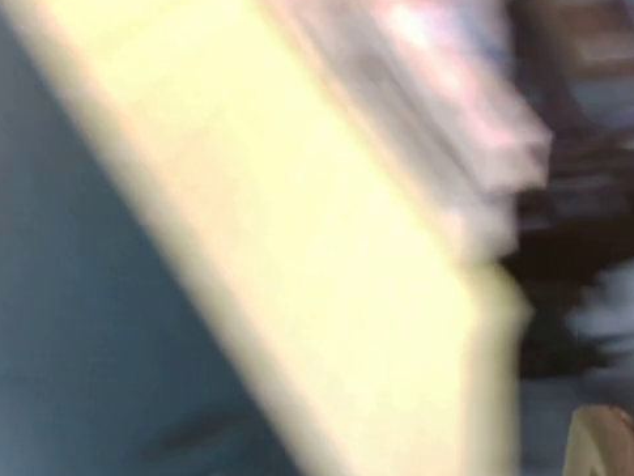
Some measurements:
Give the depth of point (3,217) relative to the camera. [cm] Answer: approx. 41.0cm
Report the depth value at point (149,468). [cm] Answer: approx. 38.3cm
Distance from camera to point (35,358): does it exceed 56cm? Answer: nope
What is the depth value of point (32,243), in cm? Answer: approx. 41.3cm
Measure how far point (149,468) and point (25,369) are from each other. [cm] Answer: approx. 7.6cm
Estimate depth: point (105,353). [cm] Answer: approx. 40.5cm
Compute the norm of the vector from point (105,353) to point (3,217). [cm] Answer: approx. 8.7cm
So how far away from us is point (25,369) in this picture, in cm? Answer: approx. 36.6cm
